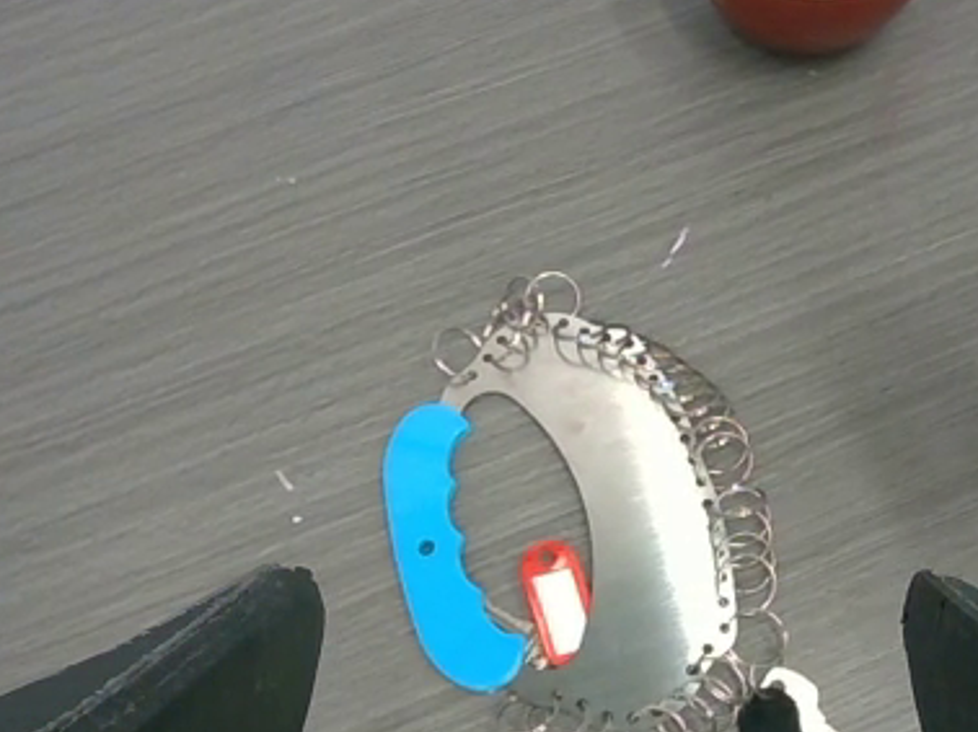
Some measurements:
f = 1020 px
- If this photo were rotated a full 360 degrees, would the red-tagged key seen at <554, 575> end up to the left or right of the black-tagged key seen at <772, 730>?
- left
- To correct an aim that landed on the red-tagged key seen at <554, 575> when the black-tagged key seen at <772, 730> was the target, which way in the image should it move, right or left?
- right
